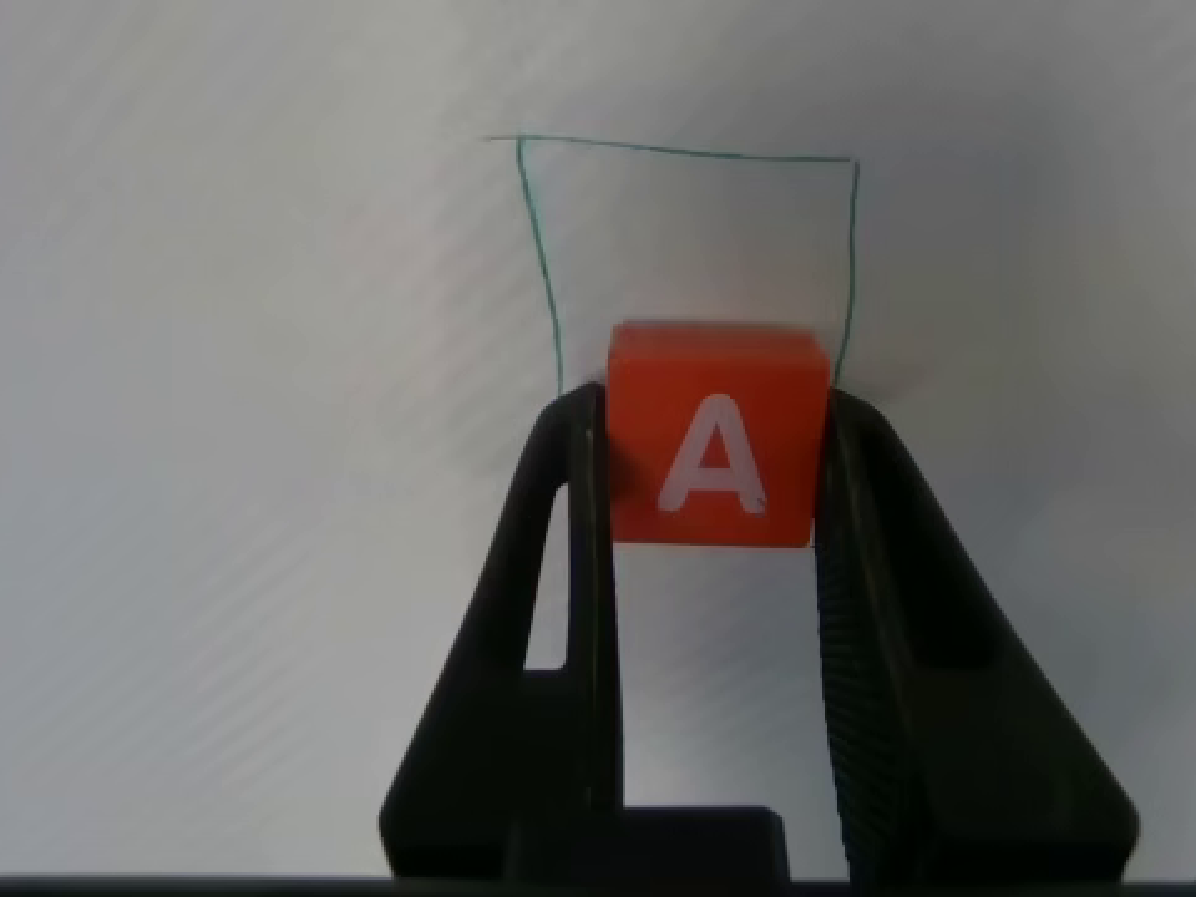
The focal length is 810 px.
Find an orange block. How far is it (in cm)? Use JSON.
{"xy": [713, 384], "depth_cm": 10.6}
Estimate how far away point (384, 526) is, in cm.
14.1
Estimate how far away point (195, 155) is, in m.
0.118
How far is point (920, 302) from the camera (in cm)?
12.1
